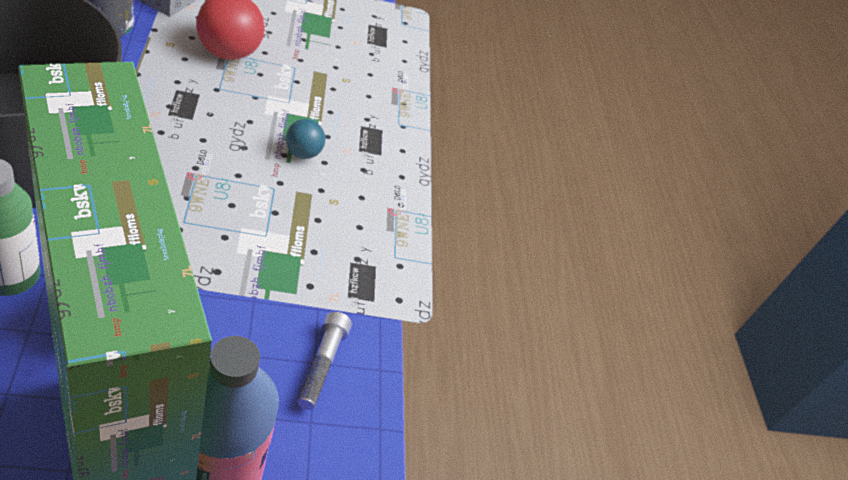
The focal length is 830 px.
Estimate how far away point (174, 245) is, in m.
0.379
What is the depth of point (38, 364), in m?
0.661
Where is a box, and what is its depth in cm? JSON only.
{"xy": [115, 276], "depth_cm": 36.0}
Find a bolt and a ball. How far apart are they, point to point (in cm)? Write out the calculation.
Bolt: at (324, 358), depth ≈ 70.9 cm
Ball: at (305, 139), depth ≈ 86.2 cm
Gap in the image plane ≈ 21.0 cm
Depth gap = 86.2 − 70.9 = 15.3 cm
Straight-line distance = √(gap in the image plane² + depth gap²) = √(21.0² + 15.3²) = 26.0 cm
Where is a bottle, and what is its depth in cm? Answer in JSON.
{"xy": [236, 413], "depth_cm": 51.9}
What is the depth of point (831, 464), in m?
1.911
